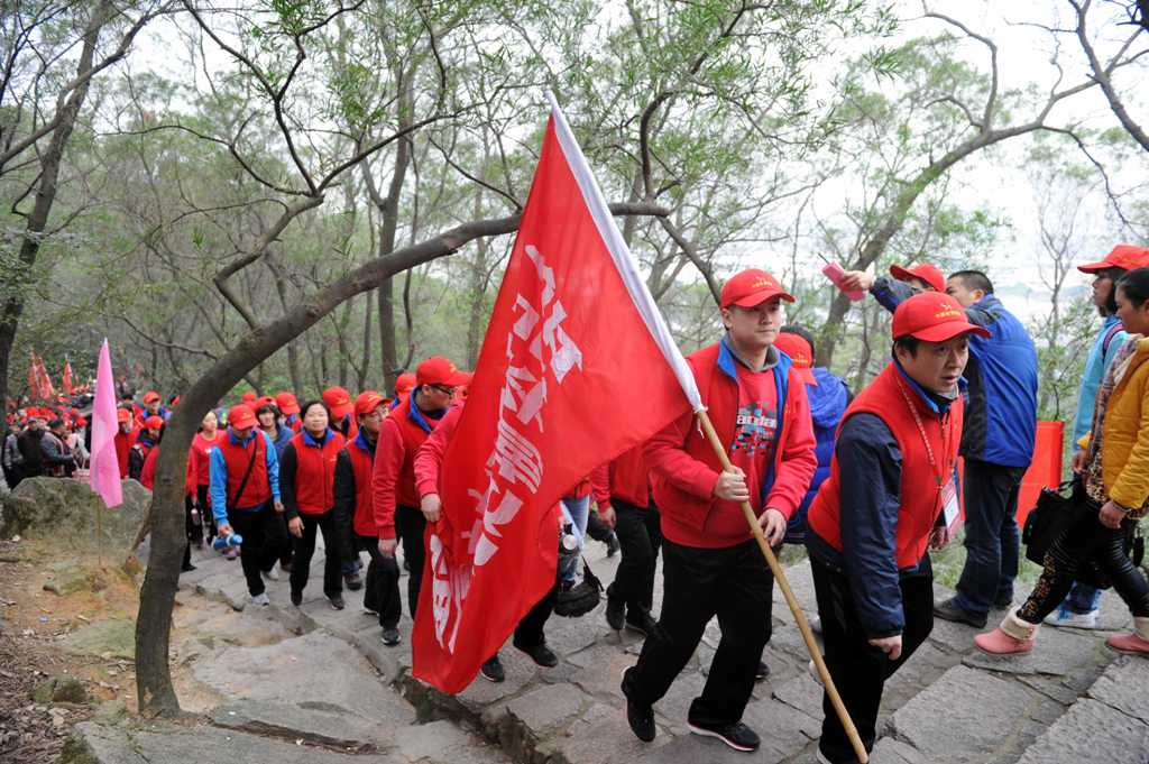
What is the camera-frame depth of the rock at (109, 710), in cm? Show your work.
Opposite edges: (92, 717), (127, 710)
True size across the view ~ 19.7 cm
Size in the image = sqrt((127 - 92)**2 + (717 - 710)**2) = 36 px
Focal length ~ 740 px
Depth = focal length * true size / size in the image = 740 * 19.7 / 36 = 404.9 cm
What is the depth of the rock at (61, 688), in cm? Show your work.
Opposite edges: (33, 690), (88, 692)
True size across the view ~ 33.4 cm
Size in the image = sqrt((88 - 33)**2 + (692 - 690)**2) = 55 px
Depth = focal length * true size / size in the image = 740 * 33.4 / 55 = 449.4 cm
